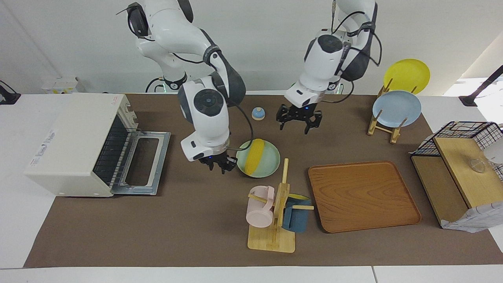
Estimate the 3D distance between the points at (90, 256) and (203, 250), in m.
0.37
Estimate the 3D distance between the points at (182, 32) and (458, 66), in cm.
225.0
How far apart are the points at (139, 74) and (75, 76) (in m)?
0.48
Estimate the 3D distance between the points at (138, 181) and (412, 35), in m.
1.95
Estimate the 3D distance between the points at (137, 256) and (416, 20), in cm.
205.7
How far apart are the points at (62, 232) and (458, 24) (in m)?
2.47
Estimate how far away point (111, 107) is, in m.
0.90
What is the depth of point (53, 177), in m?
0.75
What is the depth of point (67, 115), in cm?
86.9
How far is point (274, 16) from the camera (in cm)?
154.4
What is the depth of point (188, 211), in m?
0.89
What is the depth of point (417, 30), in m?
1.67
